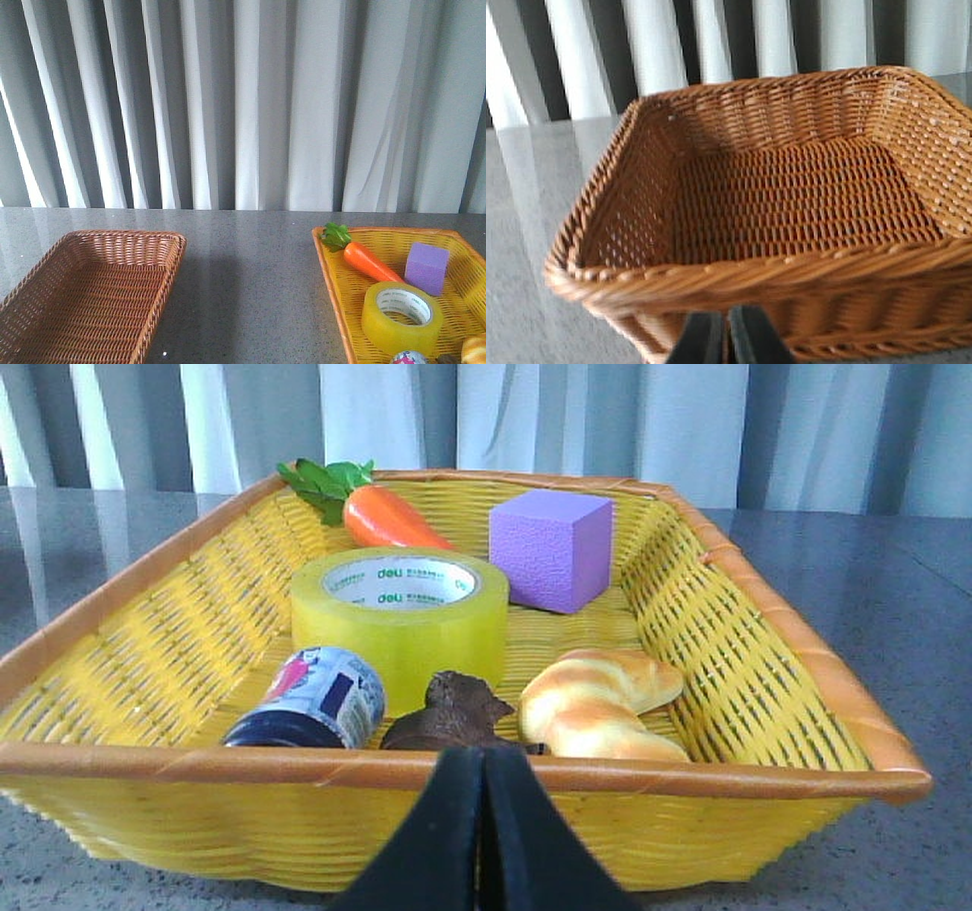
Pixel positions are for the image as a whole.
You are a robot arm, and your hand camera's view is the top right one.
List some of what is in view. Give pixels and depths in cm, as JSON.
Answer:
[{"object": "brown wicker basket", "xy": [815, 276], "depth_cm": 24.5}]

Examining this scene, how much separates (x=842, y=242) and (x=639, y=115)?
0.691 feet

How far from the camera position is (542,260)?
0.430 meters

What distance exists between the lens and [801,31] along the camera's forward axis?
77.3 cm

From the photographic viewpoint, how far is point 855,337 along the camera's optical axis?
282 millimetres

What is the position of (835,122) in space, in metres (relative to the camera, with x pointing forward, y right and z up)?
(0.543, 0.092, 0.052)

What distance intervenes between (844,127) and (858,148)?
3.4 centimetres

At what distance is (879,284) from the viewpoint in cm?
24.8

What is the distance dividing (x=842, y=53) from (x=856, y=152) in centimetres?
28.8

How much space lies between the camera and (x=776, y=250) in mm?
384

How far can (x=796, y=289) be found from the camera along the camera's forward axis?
0.816 ft

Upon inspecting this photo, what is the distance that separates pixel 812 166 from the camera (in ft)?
1.626

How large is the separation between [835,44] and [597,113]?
0.304m

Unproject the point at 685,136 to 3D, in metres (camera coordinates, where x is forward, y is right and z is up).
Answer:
(0.550, -0.038, 0.040)

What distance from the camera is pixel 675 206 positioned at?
454mm

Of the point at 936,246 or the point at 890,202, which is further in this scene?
the point at 890,202

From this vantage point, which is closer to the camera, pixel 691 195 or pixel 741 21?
pixel 691 195

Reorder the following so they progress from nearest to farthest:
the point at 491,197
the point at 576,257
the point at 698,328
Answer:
the point at 698,328 → the point at 576,257 → the point at 491,197
